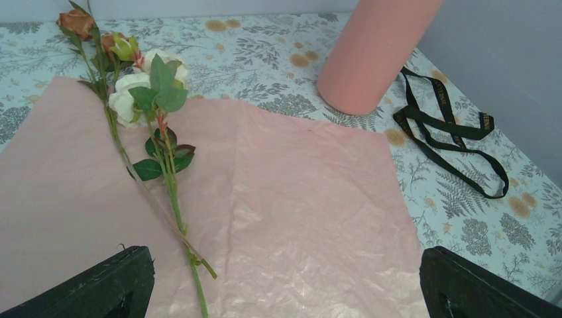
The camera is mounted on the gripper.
(1) How much further along its pointing direction must the tool tip go to reach the level of the fuzzy green leaf @ (x=147, y=167)? [cm]
Solution: 24.3 cm
(2) how much do we shift the wrist sideways to center the fingers on the vase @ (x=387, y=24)
[cm]
Solution: Right 13.5 cm
(3) Is the fuzzy green leaf @ (x=147, y=167) rightward of where the gripper currently is?
Solution: No
(4) Along the tool's pointing axis, how far past the tip is the pink sheet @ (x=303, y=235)? [cm]
Solution: 21.9 cm
